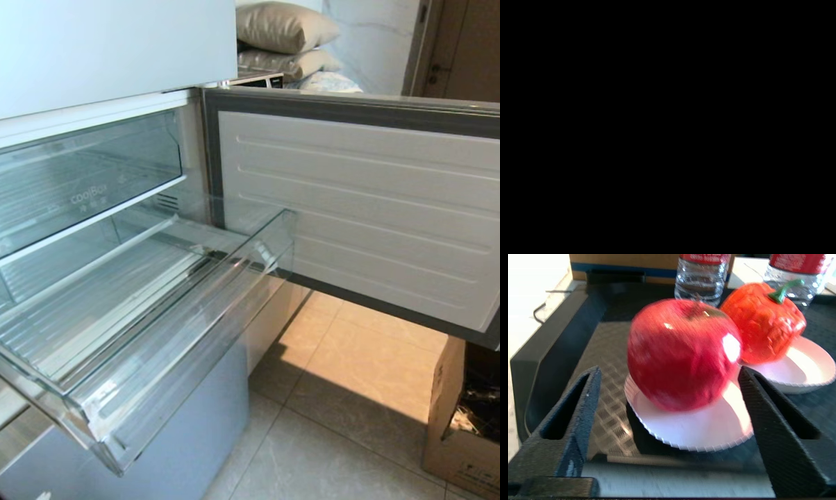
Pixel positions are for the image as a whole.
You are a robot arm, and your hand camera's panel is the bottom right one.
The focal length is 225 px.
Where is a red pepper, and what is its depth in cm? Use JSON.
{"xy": [762, 322], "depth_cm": 18.4}
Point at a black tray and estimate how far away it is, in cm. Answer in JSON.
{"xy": [544, 357], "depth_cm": 17.7}
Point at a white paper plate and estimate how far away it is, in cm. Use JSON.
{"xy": [692, 430], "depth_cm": 15.3}
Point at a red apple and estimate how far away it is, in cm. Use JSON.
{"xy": [684, 354], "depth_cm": 12.5}
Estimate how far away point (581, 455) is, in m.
0.08
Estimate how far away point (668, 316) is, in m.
0.13
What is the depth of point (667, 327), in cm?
12.9
